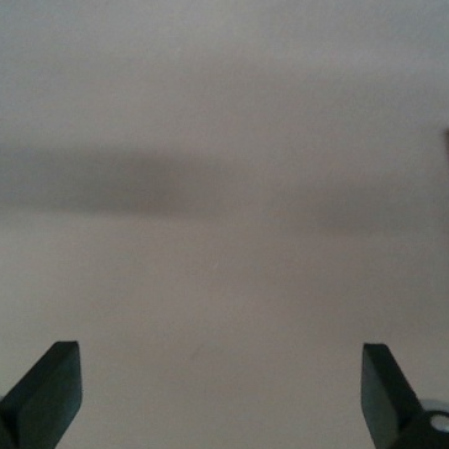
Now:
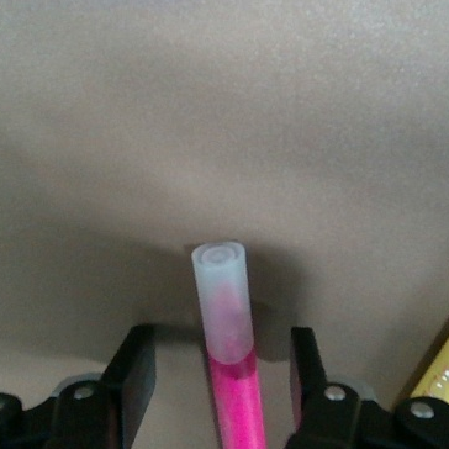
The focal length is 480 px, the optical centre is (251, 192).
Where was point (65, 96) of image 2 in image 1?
[381, 67]
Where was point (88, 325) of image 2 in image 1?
[397, 192]
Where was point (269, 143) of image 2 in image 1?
out of view
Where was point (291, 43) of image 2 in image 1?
out of view
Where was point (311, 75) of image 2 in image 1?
out of view
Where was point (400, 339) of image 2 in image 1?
out of view
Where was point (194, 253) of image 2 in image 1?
out of view
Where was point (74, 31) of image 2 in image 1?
[383, 32]
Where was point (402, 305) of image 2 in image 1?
out of view
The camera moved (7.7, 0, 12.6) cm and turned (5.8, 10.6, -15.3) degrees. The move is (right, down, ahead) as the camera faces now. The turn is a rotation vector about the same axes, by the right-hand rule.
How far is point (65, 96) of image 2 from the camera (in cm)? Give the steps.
Match in image 1: (381, 67)
Lens distortion: small
Without the rotation = (381, 67) rotated by (-5.8, -10.6, 15.3) degrees = (309, 146)
Parallax in x = 309 - 65 = 244 px
Pixels from centre = 309 - 251 = 58 px
Depth = (focal length * move right - pixels from centre * move ahead) / parallax = (480 * 7.7 - 58 * 12.6) / 244 = (3696 - 730.8) / 244 = 2965.2 / 244 = 12.2 cm
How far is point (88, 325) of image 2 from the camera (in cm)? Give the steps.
Match in image 1: (397, 192)
Lens distortion: small
Without the rotation = (397, 192) rotated by (-5.8, -10.6, 15.3) degrees = (295, 265)
Parallax in x = 295 - 88 = 207 px
Pixels from centre = 295 - 251 = 44 px
Depth = (focal length * move right - pixels from centre * move ahead) / parallax = (480 * 7.7 - 44 * 12.6) / 207 = (3696 - 554.4) / 207 = 3141.6 / 207 = 15.2 cm
